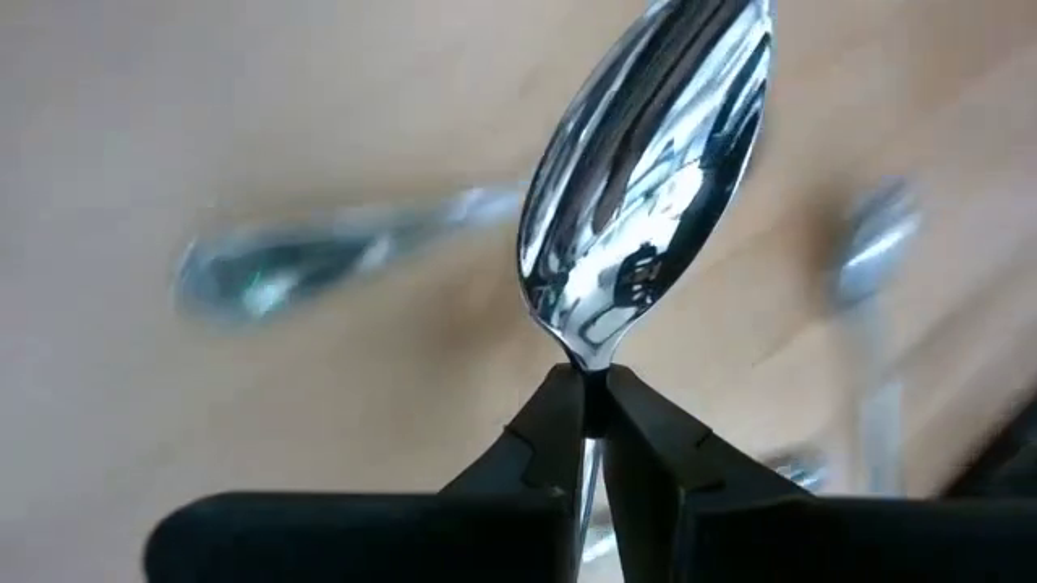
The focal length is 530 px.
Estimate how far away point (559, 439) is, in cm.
7.1
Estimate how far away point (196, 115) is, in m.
0.113
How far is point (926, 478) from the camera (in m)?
0.266
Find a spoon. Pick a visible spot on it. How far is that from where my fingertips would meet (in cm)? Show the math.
Where the fingertips would meet: pixel (572, 389), depth ≈ 11.0 cm
Spoon: pixel (648, 164), depth ≈ 9.6 cm
Ahead = object depth - fingertip depth = 9.6 - 11.0 = -1.4 cm
Right of the fingertips ≈ 1.3 cm
Down from the fingertips ≈ -4.3 cm
Straight-line distance = sqrt(ahead^2 + right^2 + down^2) = sqrt((-1.4)^2 + 1.3^2 + (-4.3)^2) = 4.7 cm
